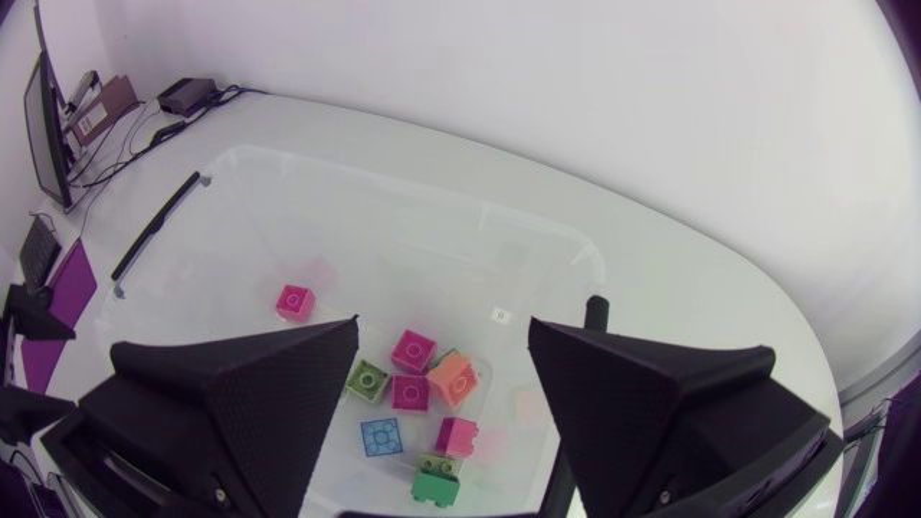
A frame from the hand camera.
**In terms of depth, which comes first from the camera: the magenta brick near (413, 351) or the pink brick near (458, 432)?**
the pink brick

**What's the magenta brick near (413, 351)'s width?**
approximately 1.2 inches

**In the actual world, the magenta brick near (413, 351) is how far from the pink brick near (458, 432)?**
approximately 3.3 inches

